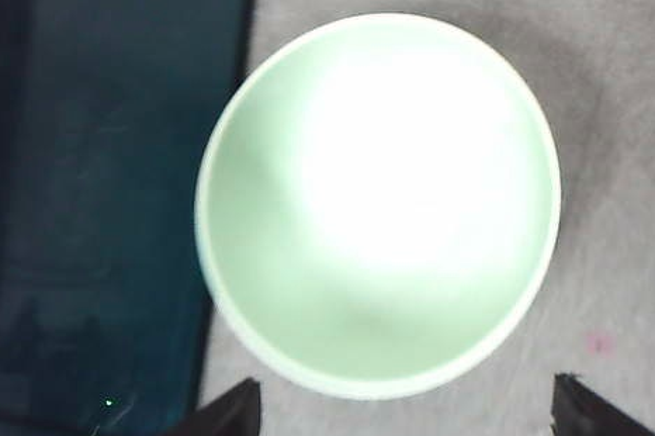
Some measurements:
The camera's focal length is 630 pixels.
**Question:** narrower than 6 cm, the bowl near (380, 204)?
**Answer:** No

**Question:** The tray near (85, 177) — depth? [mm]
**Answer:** Around 320 mm.

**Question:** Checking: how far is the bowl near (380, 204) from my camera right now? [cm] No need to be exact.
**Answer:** Close to 29 cm.

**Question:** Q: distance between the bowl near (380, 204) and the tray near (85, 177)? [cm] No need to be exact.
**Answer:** Best guess: 15 cm.

